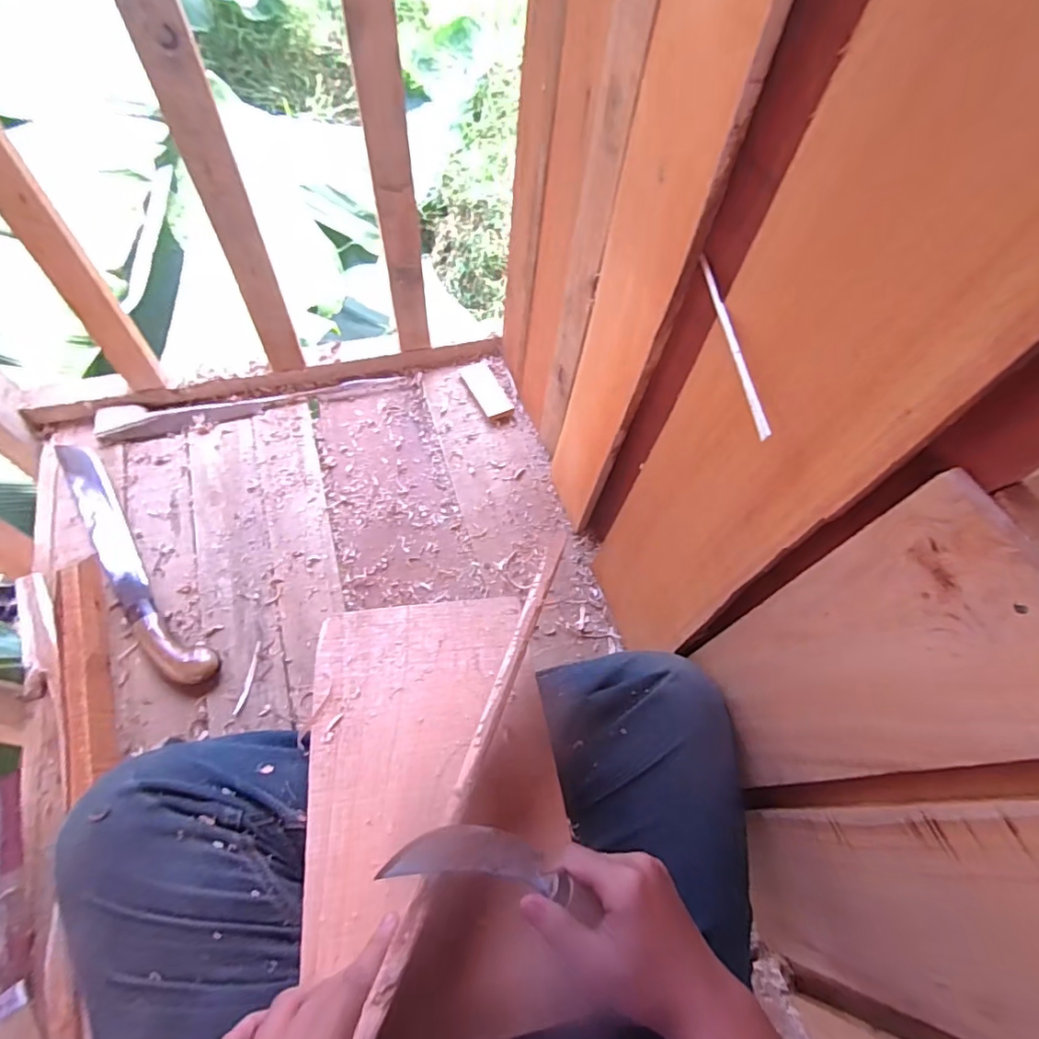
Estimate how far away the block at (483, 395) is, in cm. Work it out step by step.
Edges: (469, 364), (505, 420)
Real size: about 11.0 cm
Size in pixels = sqrt((505 - 469)^2 + (420 - 364)^2) = 67 px
Focal length: about 540 px
Depth = focal length * real size / size in pixels = 540 * 11.0 / 67 = 88.7 cm
